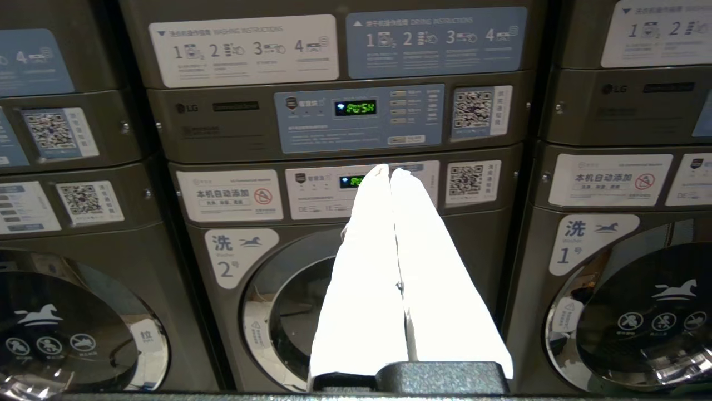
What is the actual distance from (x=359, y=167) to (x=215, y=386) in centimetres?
75.3

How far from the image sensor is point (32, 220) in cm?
70.5

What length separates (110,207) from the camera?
0.704 metres

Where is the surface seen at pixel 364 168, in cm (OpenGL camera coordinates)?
(1.4, 6.5, -66.2)

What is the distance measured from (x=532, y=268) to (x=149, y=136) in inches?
32.78

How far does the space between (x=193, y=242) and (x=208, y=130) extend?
0.839 ft

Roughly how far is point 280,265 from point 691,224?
83.1cm

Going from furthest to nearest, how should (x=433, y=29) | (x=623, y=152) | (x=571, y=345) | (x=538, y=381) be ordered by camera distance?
(x=538, y=381), (x=571, y=345), (x=623, y=152), (x=433, y=29)

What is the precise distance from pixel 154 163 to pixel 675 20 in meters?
0.910

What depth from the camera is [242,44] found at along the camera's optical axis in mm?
559

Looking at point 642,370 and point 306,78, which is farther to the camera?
point 642,370

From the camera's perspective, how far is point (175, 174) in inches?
26.42

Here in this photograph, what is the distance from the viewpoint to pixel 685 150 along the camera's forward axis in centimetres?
64.0

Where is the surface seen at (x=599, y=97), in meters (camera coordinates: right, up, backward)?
(0.410, 0.180, -0.610)

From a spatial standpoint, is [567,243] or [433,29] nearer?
[433,29]

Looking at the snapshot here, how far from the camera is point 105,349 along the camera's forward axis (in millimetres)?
895

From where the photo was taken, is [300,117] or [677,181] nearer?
[300,117]

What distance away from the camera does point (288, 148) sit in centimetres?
63.9

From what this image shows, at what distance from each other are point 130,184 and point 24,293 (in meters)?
0.410

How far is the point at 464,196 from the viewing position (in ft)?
2.346

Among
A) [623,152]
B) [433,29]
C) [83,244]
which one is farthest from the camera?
[83,244]

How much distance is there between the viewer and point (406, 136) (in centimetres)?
64.1

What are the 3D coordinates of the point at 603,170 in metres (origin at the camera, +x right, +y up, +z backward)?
(0.456, 0.063, -0.669)
